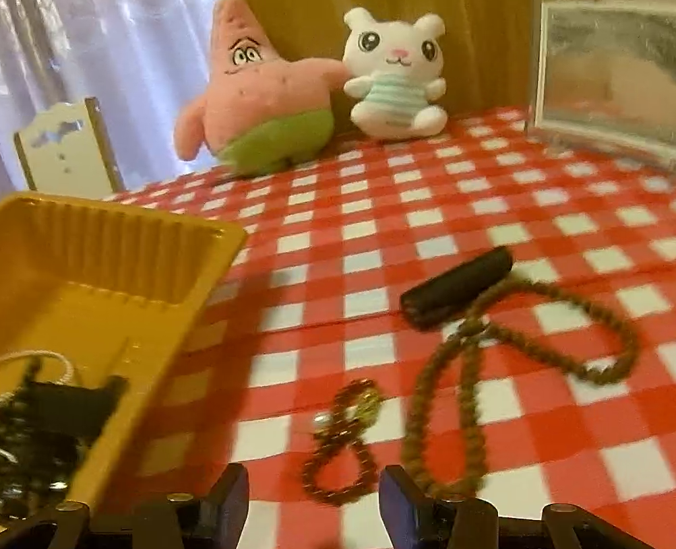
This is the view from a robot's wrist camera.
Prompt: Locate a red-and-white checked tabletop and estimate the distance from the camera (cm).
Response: (650,428), 18.1cm

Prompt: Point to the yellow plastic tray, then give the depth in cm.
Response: (98,266), 36.7cm

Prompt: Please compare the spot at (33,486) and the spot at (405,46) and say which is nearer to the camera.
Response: the spot at (33,486)

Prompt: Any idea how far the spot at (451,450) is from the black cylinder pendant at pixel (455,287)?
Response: 10.6cm

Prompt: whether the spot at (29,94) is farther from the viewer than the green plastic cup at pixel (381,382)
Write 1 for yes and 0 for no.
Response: no green plastic cup in view

